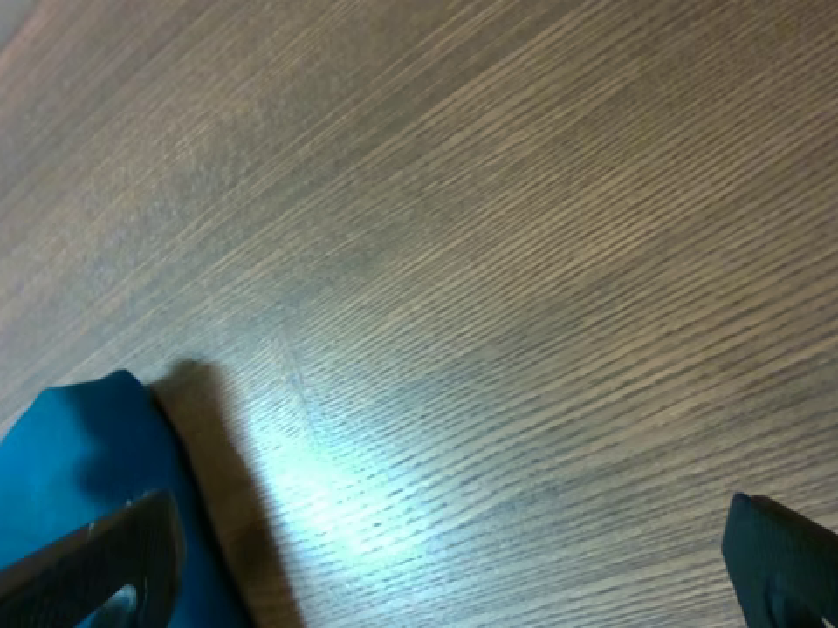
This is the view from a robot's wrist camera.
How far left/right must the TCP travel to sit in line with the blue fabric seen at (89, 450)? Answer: Left 0.145 metres.
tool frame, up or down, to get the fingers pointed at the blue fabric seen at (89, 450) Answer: Down.
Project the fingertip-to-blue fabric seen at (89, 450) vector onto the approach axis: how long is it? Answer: About 0.101 metres.
